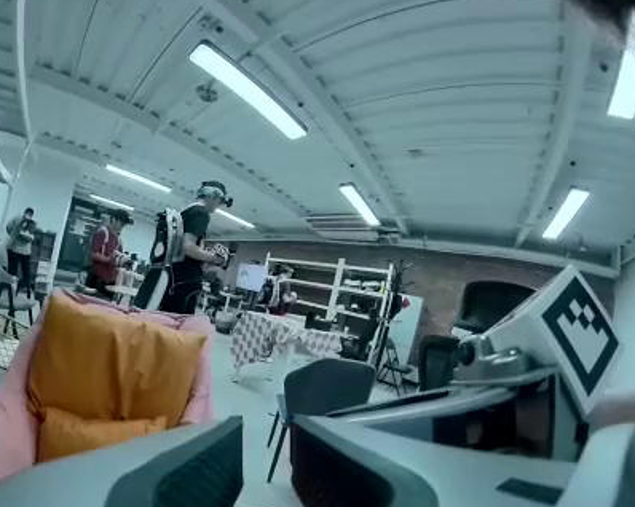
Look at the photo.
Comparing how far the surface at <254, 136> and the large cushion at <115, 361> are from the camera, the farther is the surface at <254, 136>.
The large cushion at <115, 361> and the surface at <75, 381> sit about 0.12 m from each other.
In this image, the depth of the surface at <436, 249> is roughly 4.24 m.
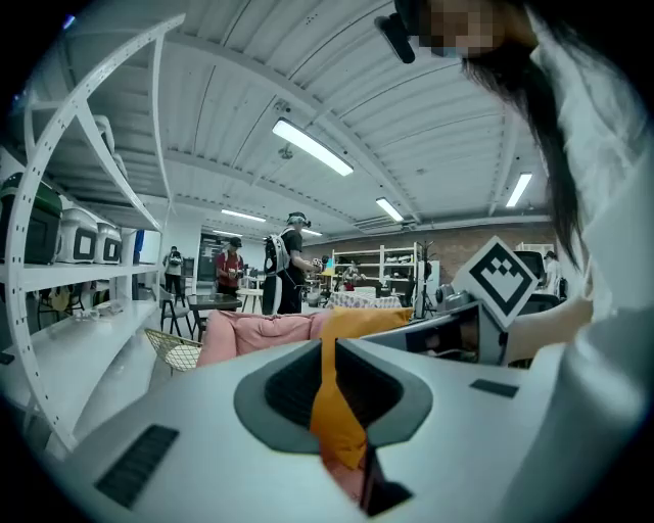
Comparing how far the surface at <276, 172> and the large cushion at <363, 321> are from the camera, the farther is the surface at <276, 172>.
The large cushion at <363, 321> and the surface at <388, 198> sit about 3.50 m from each other.
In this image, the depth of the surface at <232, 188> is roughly 3.02 m.
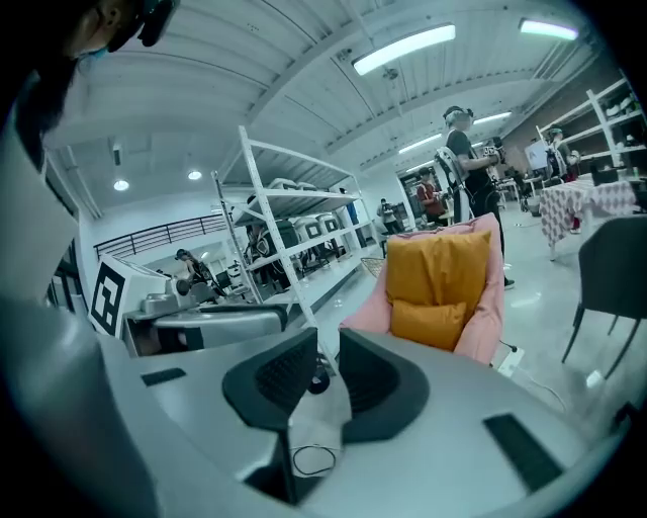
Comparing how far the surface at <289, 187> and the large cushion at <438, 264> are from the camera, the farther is the surface at <289, 187>.
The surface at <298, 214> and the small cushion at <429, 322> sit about 1.84 m from each other.
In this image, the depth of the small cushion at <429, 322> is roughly 0.52 m.
